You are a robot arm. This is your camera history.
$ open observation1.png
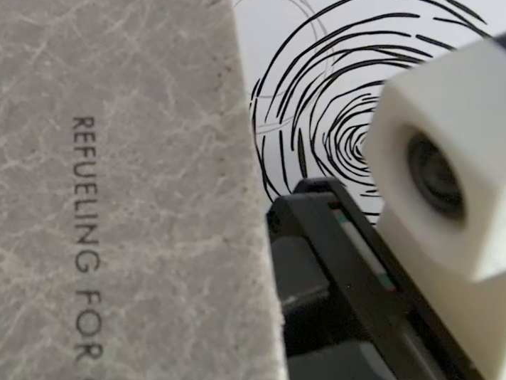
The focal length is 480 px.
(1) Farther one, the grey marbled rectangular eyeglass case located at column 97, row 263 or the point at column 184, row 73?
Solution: the point at column 184, row 73
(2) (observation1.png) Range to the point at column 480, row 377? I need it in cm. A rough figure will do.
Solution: approximately 15 centimeters
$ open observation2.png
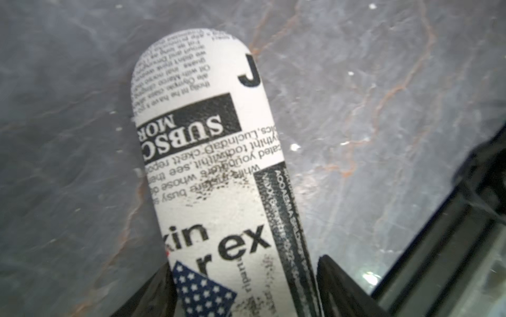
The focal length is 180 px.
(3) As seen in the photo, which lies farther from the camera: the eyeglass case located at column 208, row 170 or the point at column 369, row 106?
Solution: the point at column 369, row 106
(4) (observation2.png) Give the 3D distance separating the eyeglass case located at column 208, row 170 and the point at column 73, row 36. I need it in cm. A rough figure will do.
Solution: approximately 10 centimeters
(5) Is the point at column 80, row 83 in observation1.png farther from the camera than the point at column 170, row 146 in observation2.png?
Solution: yes
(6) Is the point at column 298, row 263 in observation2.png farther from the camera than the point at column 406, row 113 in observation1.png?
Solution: no
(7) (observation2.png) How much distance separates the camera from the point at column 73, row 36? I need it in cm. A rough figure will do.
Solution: approximately 9 centimeters
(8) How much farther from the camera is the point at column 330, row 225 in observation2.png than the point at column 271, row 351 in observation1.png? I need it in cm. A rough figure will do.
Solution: 3 centimeters
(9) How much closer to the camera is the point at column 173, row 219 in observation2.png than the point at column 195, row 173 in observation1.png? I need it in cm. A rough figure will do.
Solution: 3 centimeters
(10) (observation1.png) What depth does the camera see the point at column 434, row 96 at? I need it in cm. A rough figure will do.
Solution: approximately 10 centimeters
